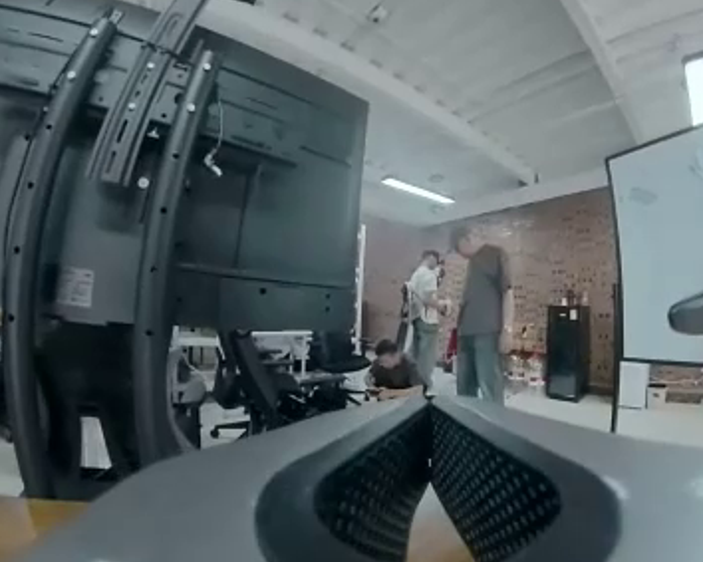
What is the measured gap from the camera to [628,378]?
1.901 metres

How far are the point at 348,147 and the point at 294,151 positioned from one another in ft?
0.717

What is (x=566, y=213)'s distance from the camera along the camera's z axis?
2.858 metres

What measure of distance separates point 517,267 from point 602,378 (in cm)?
166.9

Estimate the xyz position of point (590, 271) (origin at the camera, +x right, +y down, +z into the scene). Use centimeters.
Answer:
(260.7, -6.9, 260.5)

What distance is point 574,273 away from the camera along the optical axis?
2.744 metres

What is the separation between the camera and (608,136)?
205.6 cm

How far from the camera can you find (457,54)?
5.558 feet

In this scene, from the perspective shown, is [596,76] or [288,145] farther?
[596,76]

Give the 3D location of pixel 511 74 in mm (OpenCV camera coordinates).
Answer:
(1142, -1593, 1735)

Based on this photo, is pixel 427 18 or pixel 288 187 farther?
pixel 427 18

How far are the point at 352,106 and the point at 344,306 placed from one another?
0.552 m

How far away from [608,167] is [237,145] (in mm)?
1240

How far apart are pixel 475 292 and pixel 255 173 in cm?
155.3

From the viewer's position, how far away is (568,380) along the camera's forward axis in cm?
245.8

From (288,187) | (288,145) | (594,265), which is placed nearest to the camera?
(288,145)

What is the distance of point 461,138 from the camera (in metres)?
2.464

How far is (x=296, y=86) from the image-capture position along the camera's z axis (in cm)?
68.2

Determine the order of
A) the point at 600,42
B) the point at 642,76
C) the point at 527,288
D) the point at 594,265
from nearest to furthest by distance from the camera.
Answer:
the point at 600,42, the point at 642,76, the point at 594,265, the point at 527,288

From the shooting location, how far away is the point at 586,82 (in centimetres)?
154.0

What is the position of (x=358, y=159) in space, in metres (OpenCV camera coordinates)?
(0.010, -0.323, 0.769)

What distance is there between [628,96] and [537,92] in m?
0.755

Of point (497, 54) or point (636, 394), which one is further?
point (636, 394)
